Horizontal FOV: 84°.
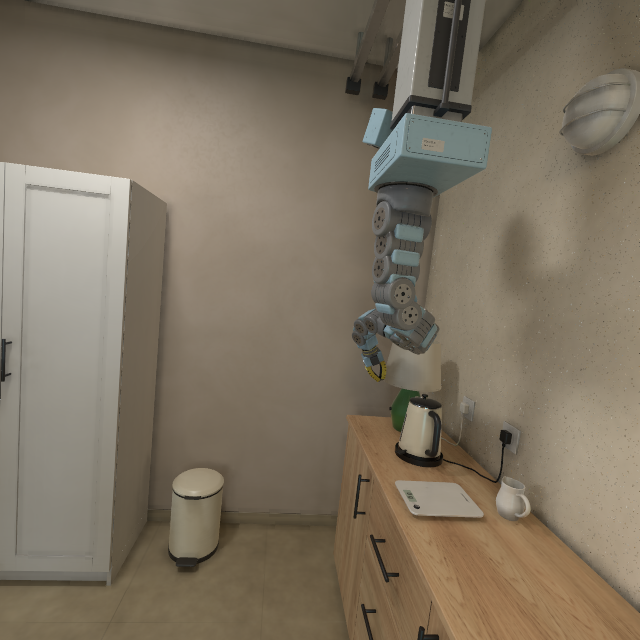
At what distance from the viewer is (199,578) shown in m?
1.669

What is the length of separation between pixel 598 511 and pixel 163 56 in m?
2.474

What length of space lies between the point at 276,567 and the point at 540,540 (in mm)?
1320

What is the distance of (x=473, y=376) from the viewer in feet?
4.883

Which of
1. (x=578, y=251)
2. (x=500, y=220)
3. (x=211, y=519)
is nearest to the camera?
(x=578, y=251)

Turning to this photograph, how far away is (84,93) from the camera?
5.759ft

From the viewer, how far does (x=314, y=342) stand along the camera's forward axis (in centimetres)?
200.9

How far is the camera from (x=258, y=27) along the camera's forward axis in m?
1.701

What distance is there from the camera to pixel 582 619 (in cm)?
72.5

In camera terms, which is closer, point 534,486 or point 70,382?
point 534,486

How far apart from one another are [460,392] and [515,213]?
766 millimetres

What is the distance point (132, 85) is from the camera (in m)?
1.774

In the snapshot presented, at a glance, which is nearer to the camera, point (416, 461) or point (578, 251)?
point (578, 251)

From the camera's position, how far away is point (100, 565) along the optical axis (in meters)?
1.547

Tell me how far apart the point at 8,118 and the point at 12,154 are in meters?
0.167

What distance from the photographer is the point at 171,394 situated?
195.6 centimetres

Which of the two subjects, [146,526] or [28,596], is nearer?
[28,596]

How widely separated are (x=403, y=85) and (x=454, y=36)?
13.9cm

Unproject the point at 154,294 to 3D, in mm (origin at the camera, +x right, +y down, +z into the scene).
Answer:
(-826, -127, 1783)

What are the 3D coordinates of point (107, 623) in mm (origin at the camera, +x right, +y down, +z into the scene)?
(-842, 1203, 1415)

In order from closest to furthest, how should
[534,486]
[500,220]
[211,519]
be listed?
1. [534,486]
2. [500,220]
3. [211,519]

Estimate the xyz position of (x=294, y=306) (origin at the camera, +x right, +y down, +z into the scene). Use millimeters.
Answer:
(-141, -75, 1976)

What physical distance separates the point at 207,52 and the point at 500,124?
4.760 ft
